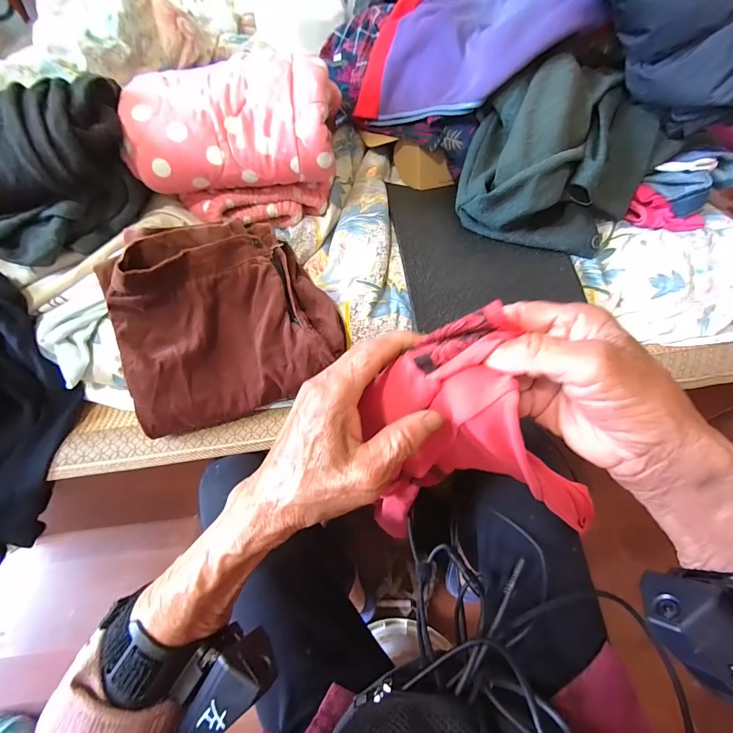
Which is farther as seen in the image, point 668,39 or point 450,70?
point 450,70

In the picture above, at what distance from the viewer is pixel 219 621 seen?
0.218 meters

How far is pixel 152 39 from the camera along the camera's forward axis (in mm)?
582

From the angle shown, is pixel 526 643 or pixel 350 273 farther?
pixel 350 273

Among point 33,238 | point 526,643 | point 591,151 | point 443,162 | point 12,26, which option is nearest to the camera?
point 526,643

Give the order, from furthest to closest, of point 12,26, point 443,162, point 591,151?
point 12,26
point 443,162
point 591,151

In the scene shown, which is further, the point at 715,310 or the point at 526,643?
the point at 715,310

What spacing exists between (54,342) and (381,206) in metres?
0.468

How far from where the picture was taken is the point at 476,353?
196 mm

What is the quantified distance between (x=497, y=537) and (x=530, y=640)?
96mm

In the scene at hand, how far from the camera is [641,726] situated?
31.8cm

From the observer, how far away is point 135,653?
193mm

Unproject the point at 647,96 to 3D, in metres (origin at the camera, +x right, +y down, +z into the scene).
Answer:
(0.393, -0.379, 0.492)

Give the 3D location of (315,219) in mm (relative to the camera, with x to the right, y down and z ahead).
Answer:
(-76, -222, 529)

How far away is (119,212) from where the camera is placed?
44.1 centimetres

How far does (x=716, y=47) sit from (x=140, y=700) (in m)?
0.814

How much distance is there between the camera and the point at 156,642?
7.65 inches

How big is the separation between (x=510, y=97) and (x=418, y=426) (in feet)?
1.800

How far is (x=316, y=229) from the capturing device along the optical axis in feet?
1.713

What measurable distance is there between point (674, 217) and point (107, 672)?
32.10 inches

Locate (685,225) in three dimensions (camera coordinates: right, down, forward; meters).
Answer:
(0.494, -0.218, 0.543)

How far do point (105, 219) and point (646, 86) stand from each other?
746 millimetres

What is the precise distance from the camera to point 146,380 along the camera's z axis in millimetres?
386
